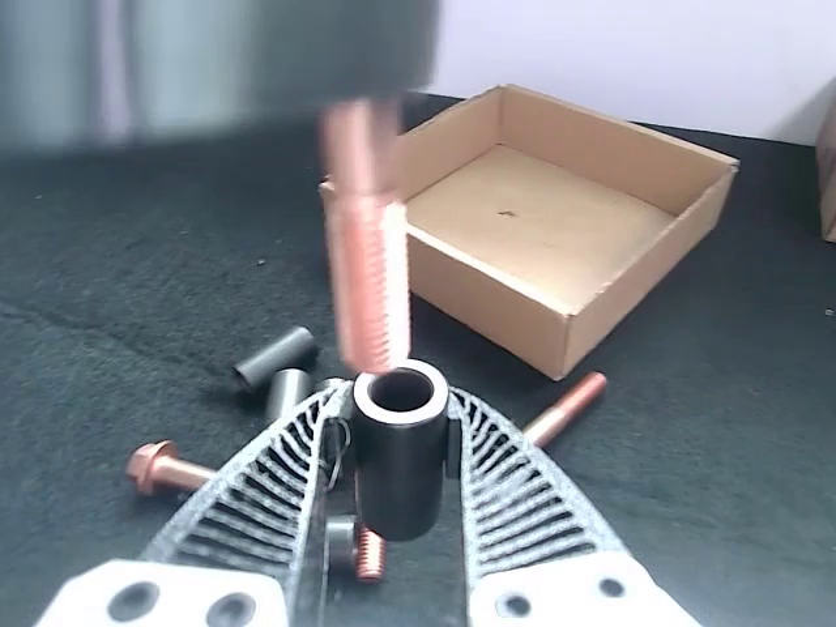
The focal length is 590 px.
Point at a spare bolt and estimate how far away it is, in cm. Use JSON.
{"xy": [161, 464], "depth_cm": 22.3}
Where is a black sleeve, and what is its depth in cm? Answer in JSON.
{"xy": [397, 459], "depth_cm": 12.5}
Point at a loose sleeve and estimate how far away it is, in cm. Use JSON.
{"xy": [273, 354], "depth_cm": 25.6}
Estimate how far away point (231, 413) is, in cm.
25.4
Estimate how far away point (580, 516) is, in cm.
9.7
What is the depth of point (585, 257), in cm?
31.8
